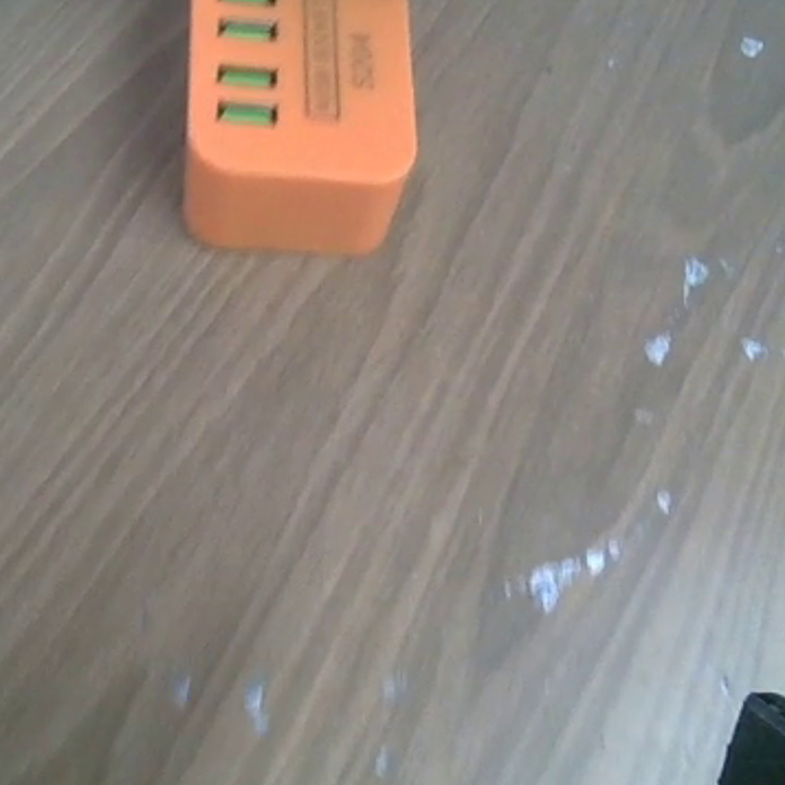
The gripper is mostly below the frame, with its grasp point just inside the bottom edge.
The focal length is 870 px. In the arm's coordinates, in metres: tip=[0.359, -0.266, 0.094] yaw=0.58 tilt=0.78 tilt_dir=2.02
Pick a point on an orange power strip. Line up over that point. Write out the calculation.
Orange power strip: pixel (302, 102)
Spot straight below the gripper: (266, 749)
Offset right in the image ≈ 0.004 m
Offset up in the image ≈ 0.129 m
Image right, in the arm's axes = (cos(yaw), sin(yaw)) = (cos(0.58), sin(0.58)) = (0.836, 0.548)
Image up, in the arm's axes = (-sin(yaw), cos(yaw)) = (-0.548, 0.836)
Move = offset right × image right + offset up × image up = 0.004 × (0.836, 0.548) + 0.129 × (-0.548, 0.836) = (-0.067, 0.110) m
Goal = tip + move = (0.359, -0.266) + (-0.067, 0.110) = (0.292, -0.156) m
Distance to move = √((-0.067)² + 0.110²) = 0.129 m
Lined up to begin with (within 0.02 m)? 0.129 ≥ 0.02, so no
